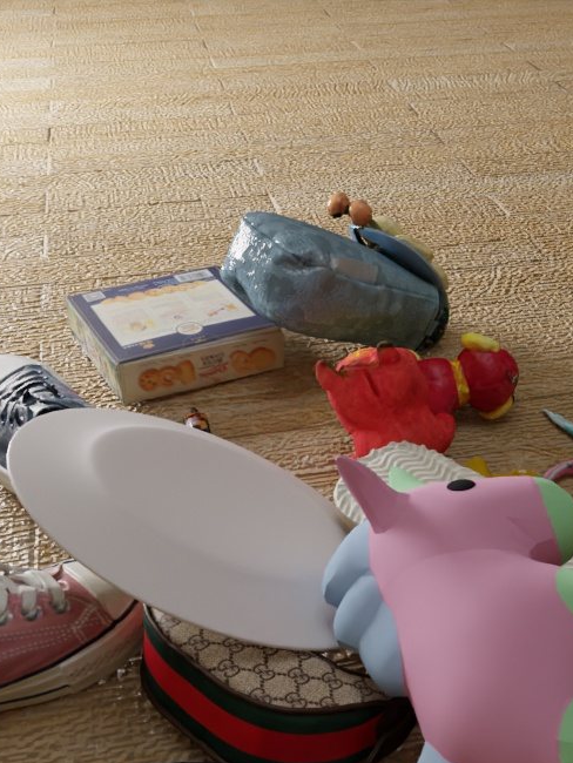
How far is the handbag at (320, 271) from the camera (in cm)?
90.4
